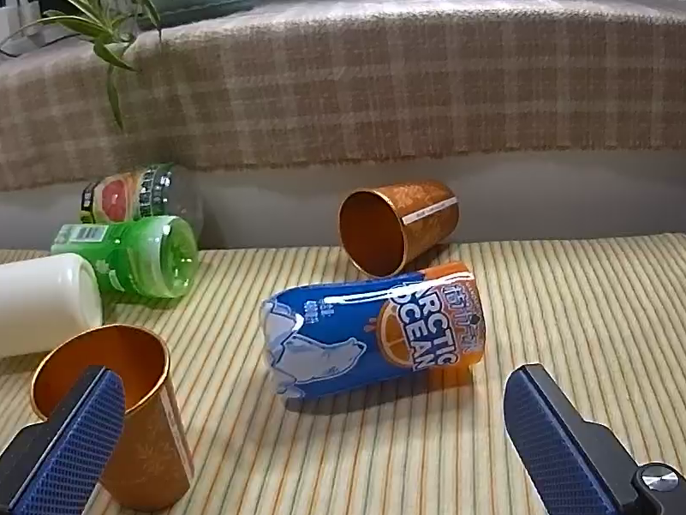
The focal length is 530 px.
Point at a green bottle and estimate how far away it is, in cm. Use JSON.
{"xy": [146, 256], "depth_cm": 38.3}
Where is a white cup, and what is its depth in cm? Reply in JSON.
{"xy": [36, 303], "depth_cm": 33.6}
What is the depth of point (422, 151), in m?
0.456
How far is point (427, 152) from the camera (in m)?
0.457
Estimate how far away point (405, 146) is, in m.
0.456
